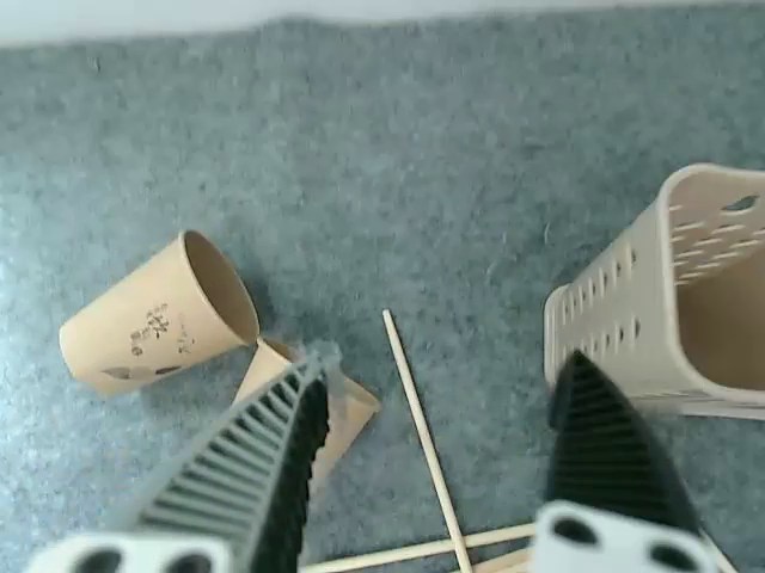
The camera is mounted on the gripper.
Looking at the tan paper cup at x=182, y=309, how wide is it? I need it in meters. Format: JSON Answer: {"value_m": 0.057}
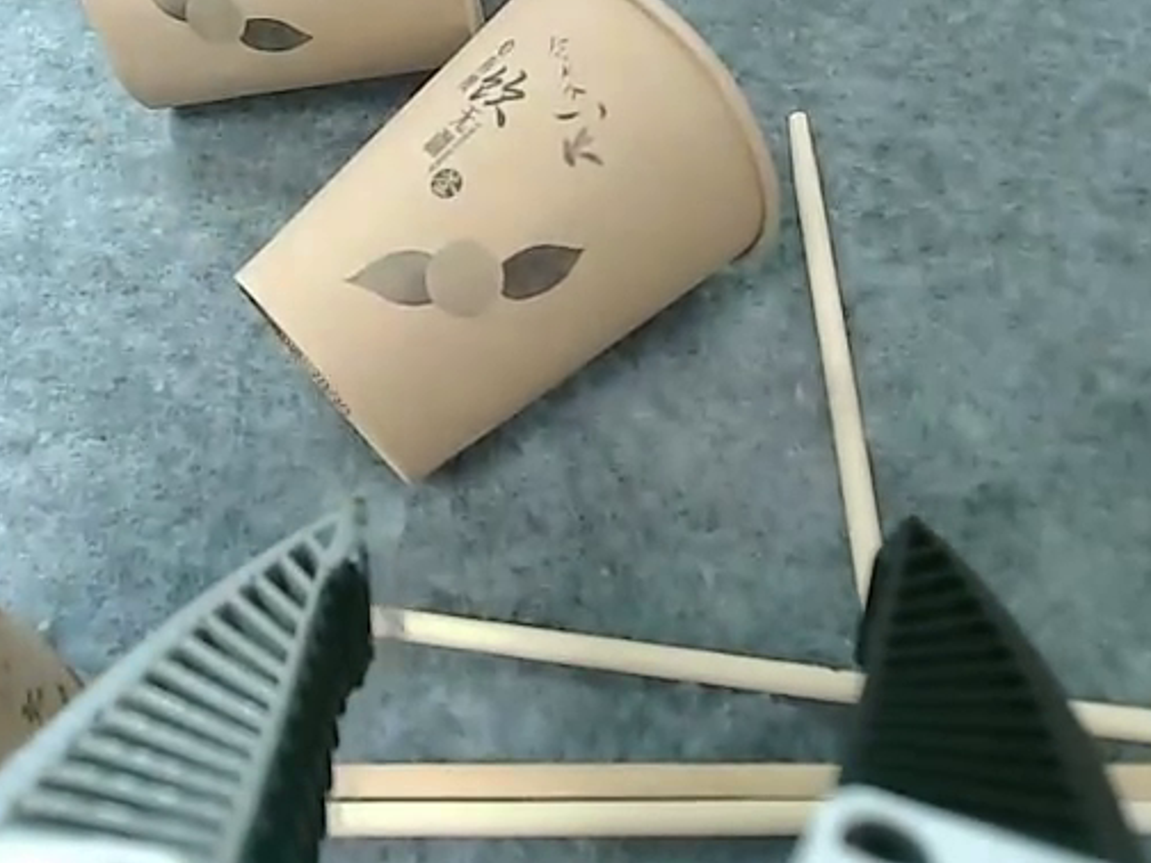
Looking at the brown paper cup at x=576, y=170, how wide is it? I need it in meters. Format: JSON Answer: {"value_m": 0.057}
